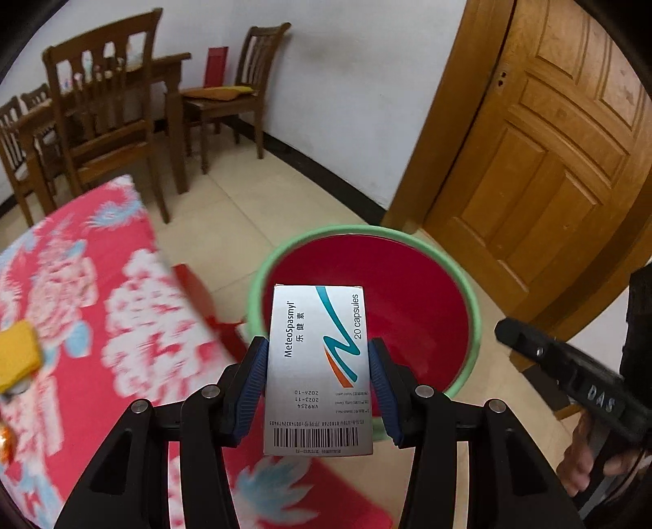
Input: The white medicine box seen at column 320, row 366 to the surface at column 509, row 177, how far, in mm?
Output: 1172 millimetres
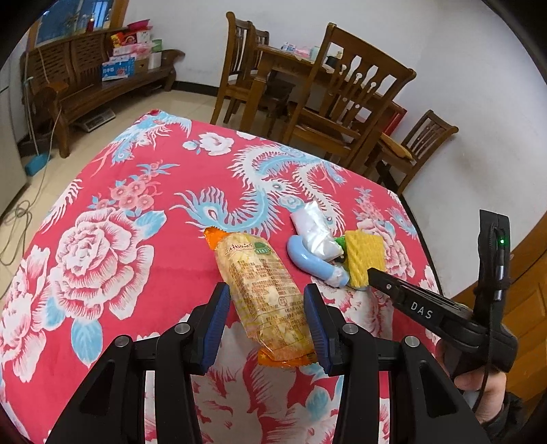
Input: The red floral tablecloth seen at column 102, row 259 to the crumpled white plastic wrapper seen at column 316, row 230, how far, in mm?
Output: 208 millimetres
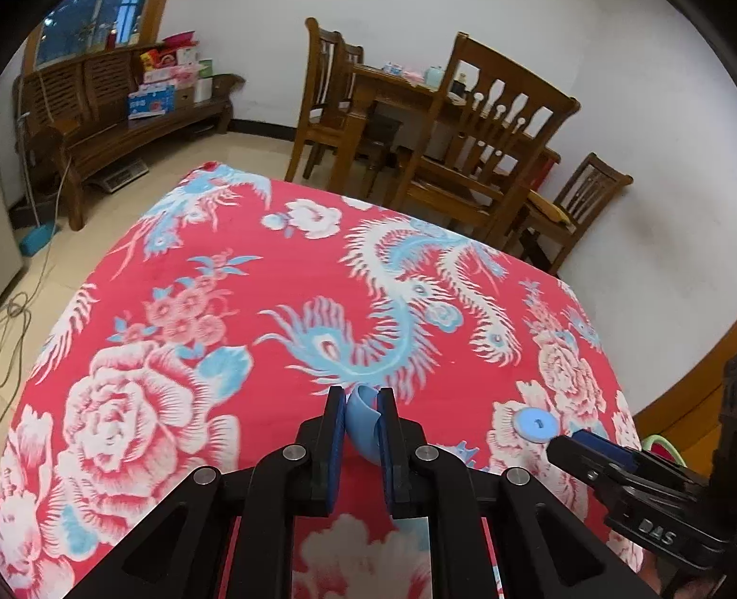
Input: The crushed light-blue paper cup seen at column 362, row 417 to the red floral tablecloth seen at column 274, row 289, how far, in mm?
Output: 126 millimetres
